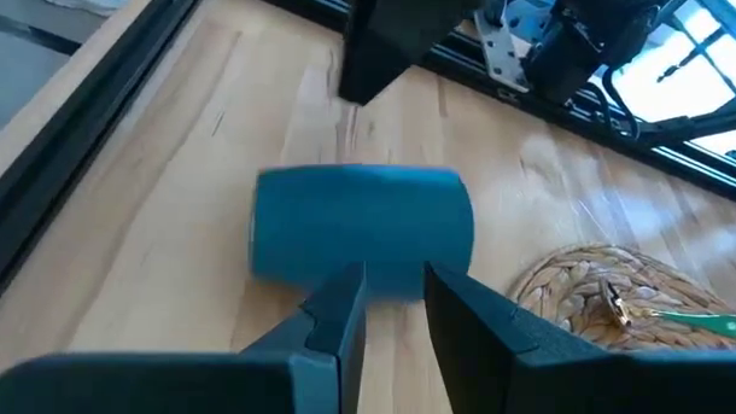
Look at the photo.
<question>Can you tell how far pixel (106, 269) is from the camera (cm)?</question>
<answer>18.1 cm</answer>
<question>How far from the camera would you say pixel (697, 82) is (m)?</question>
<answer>2.787 m</answer>
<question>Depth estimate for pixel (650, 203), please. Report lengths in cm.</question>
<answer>44.0 cm</answer>
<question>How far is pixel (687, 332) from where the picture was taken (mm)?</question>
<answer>311 mm</answer>
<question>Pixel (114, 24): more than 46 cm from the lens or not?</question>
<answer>No</answer>
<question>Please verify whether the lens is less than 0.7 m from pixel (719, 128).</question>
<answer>Yes</answer>
